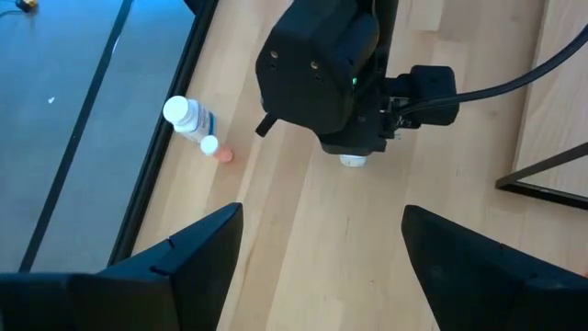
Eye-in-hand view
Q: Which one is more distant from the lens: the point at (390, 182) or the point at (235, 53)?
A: point at (235, 53)
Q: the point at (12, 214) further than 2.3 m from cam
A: No
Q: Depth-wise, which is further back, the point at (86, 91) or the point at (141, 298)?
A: point at (86, 91)
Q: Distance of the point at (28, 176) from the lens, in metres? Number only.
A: 1.61
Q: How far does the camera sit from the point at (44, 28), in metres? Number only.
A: 1.86
